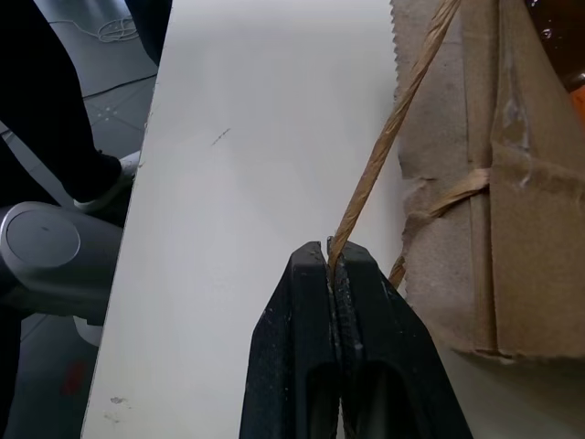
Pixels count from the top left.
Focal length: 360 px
Query: Depth estimate for the surface at 546,249, please.
Result: Looks like 7.5 centimeters.
Query: Which of the surface at 551,323 or the surface at 53,299 is the shorter distance from the camera?
Result: The surface at 551,323 is the nearer one.
Query: Are the camera and the surface at 155,150 less than 33 centimeters apart? True or false?
Result: True
Query: Estimate the camera's range to the surface at 458,81.
Result: Looks like 10.3 centimeters.
Query: Tell me the distance from the camera to the surface at 471,175.
Result: It's roughly 8.9 centimeters from the lens.
Query: Not the pixel distance, the real one: how far is the surface at 155,150 from the surface at 546,249?
Result: About 18.4 centimeters apart.
